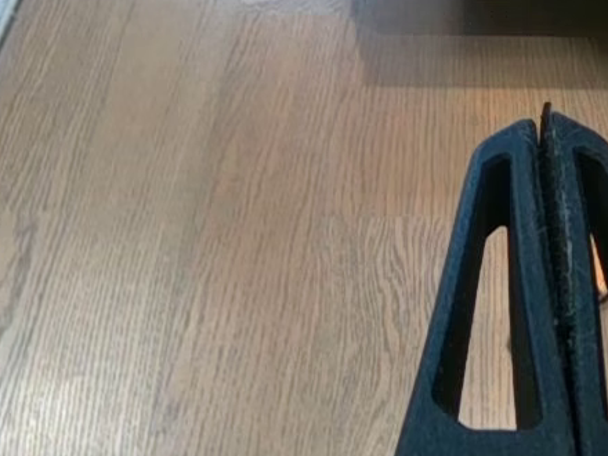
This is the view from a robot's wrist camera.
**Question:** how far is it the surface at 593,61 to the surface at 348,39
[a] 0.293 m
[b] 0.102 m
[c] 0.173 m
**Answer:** a

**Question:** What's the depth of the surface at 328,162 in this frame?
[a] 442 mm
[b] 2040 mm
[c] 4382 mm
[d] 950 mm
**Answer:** d

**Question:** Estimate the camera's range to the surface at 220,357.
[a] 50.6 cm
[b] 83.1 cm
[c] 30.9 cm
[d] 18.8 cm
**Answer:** b

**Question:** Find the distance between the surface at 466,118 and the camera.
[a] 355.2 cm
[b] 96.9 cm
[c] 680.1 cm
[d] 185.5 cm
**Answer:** b

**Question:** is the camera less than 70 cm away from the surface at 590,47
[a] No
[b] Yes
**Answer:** a

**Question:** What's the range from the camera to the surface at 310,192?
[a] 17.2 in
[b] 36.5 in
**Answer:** b

